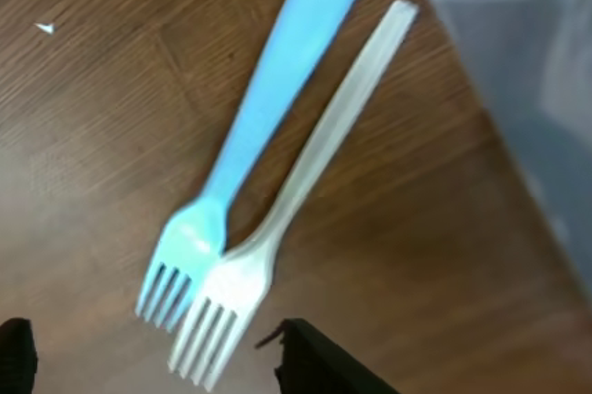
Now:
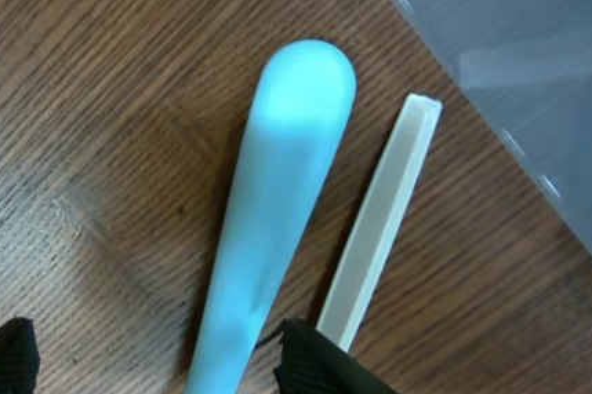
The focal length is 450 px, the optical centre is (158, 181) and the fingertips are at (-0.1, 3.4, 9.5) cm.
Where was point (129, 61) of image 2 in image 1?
out of view
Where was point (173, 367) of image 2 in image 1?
[205, 161]
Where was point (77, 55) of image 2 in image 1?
out of view
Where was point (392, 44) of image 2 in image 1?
out of view
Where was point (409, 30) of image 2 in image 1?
out of view
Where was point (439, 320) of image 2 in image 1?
[388, 163]
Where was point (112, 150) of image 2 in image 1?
[193, 9]
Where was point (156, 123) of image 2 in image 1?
out of view
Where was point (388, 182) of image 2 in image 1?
[369, 61]
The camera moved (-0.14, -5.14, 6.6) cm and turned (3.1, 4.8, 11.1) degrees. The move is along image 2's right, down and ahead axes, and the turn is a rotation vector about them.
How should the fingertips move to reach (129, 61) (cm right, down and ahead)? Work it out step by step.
In image 1: out of view, so can't triangulate
Estimated depth ≈ 11.3 cm
Right of the camera = (x - centre x) · depth / focal length = (129 - 158) · 11.3 / 450 = -0.7 cm
Down from the camera = (y - centre y) · depth / focal length = (61 - 181) · 11.3 / 450 = -3.0 cm
From the fingertips = (right, down, depth) - fingertips = (-0.7, -3.0, 11.3) - (-0.1, 3.4, 9.5) = (-0.6, -6.4, 1.8) cm
Is that point where the fingertips would close? no
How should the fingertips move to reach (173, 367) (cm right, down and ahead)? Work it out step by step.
In image 1: (205, 161)
Lens distortion: small
With the camera's turn undone = (205, 161) rotated by (-3.1, -4.8, -11.1) degrees = (165, 180)
Shift in y = 180 - 367 = -187 px
Pixels from centre = 180 - 181 = -1 px
Depth = (focal length · move down - pixels from centre · move ahead) / shift = (450 · (-5.14) - (-1) · 6.6) / (-187) = (-2313 - (-6.6)) / (-187) = -2306.4 / (-187) = 12.3 cm
Right of the camera = (x - centre x) · depth / focal length = (173 - 158) · 12.3 / 450 = 0.4 cm
Down from the camera = (y - centre y) · depth / focal length = (367 - 181) · 12.3 / 450 = 5.1 cm
From the fingertips = (right, down, depth) - fingertips = (0.4, 5.1, 12.3) - (-0.1, 3.4, 9.5) = (0.5, 1.7, 2.8) cm
Is that point where the fingertips would close? no
